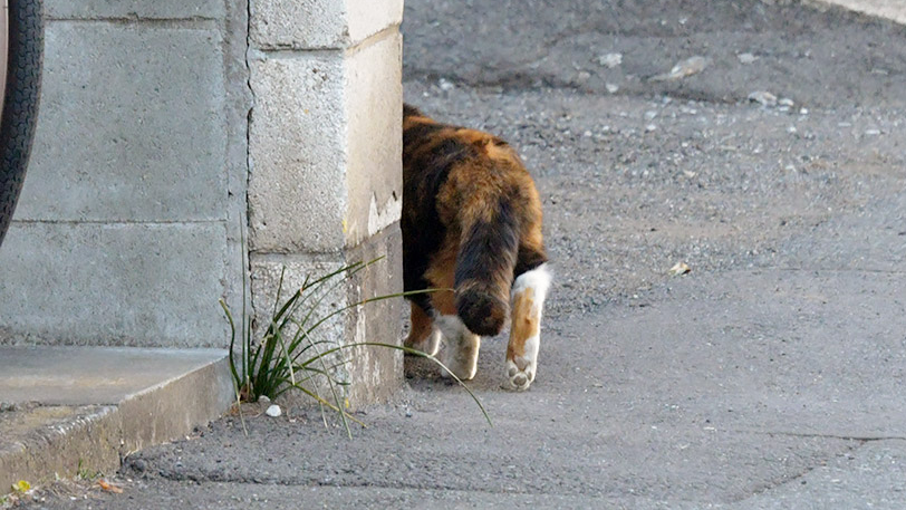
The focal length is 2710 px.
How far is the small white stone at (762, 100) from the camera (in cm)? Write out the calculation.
Edge pixels: (747, 96), (778, 101)
Real size ≈ 22.2 cm
Size in the image = √((778 - 747)² + (101 - 96)²) = 31 px
Depth = focal length × real size / size in the image = 2710 × 22.2 / 31 = 1940.7 cm
